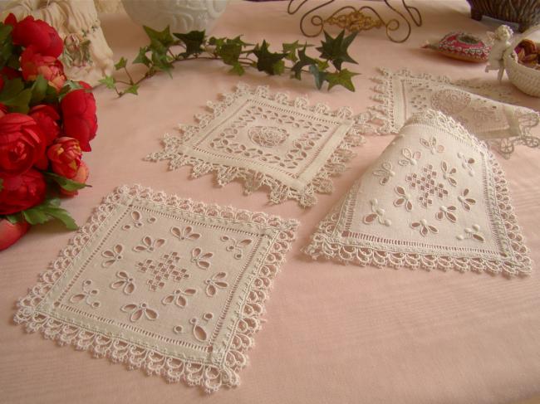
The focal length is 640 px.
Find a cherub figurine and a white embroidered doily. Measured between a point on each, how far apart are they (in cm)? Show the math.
Cherub figurine: pixel (498, 49), depth ≈ 69.8 cm
White embroidered doily: pixel (164, 285), depth ≈ 47.0 cm
Offset in the image plane ≈ 40.1 cm
Depth offset = 69.8 - 47.0 = 22.8 cm
Distance = sqrt(offset in the image plane^2 + depth offset^2) = sqrt(40.1^2 + 22.8^2) = 46.1 cm
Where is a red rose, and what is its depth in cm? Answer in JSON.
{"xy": [80, 117], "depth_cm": 50.9}
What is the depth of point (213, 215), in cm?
52.7
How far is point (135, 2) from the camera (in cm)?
74.0
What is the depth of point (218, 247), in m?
0.498
